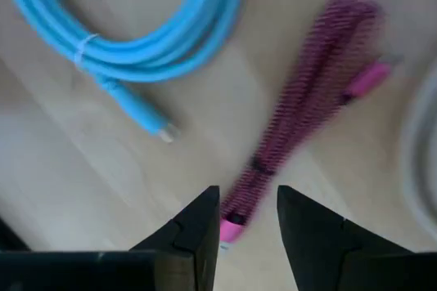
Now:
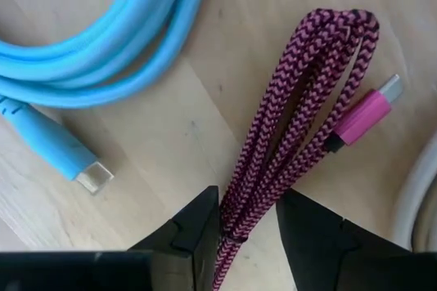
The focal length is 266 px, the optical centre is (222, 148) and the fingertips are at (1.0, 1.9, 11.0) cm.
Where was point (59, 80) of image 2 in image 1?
[142, 63]
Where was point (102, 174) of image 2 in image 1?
[173, 132]
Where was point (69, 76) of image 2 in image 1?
[152, 60]
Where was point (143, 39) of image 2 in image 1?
[201, 32]
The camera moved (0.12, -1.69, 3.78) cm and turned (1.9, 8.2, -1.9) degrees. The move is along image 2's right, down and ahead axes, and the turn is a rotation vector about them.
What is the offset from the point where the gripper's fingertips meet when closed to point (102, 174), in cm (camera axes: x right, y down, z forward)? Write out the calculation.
Match in image 1: (173, 132)
Lens distortion: small
With the camera's turn undone = (173, 132) rotated by (-1.9, -8.2, 1.9) degrees = (133, 138)
Disparity in y = 138 - 174 = -36 px
Pixels from centre = 138 - 148 = -10 px
Depth = (focal length · move down - pixels from centre · move ahead) / disparity = (266 · (-1.69) - (-10) · 3.78) / (-36) = (-449.54 - (-37.8)) / (-36) = -411.74 / (-36) = 11.4 cm
Right of the camera = (x - centre x) · depth / focal length = (102 - 222) · 11.4 / 266 = -5.1 cm
Down from the camera = (y - centre y) · depth / focal length = (174 - 148) · 11.4 / 266 = 1.1 cm
Offset = (right, down, depth) - fingertips = (-5.1, 1.1, 11.4) - (1.0, 1.9, 11.0) = (-6.1, -0.8, 0.4) cm
Between the fingers? no
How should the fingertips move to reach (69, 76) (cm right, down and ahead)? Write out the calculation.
Match in image 1: (152, 60)
Lens distortion: small
With the camera's turn undone = (152, 60) rotated by (-1.9, -8.2, 1.9) degrees = (113, 63)
Disparity in x = 113 - 69 = 44 px
Pixels from centre = 113 - 222 = -109 px
Depth = (focal length · move right - pixels from centre · move ahead) / disparity = (266 · 0.12 - (-109) · 3.78) / 44 = (31.92 - (-412.02)) / 44 = 443.94 / 44 = 10.1 cm
Right of the camera = (x - centre x) · depth / focal length = (69 - 222) · 10.1 / 266 = -5.8 cm
Down from the camera = (y - centre y) · depth / focal length = (76 - 148) · 10.1 / 266 = -2.7 cm
Offset = (right, down, depth) - fingertips = (-5.8, -2.7, 10.1) - (1.0, 1.9, 11.0) = (-6.8, -4.6, -0.9) cm
Between the fingers? no
